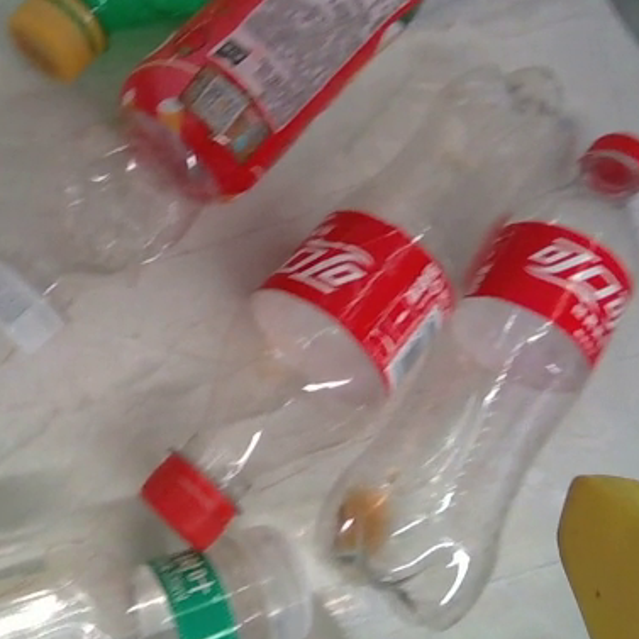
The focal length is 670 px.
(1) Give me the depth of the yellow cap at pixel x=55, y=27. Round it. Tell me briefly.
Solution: From the viewpoint of this photo, the yellow cap at pixel x=55, y=27 is 22 centimetres away.
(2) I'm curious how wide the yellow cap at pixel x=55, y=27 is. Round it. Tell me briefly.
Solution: The yellow cap at pixel x=55, y=27 has a width of 3 centimetres.
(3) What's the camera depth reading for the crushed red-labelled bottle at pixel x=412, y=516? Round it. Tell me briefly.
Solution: The z-distance from the camera to the crushed red-labelled bottle at pixel x=412, y=516 is 24 centimetres.
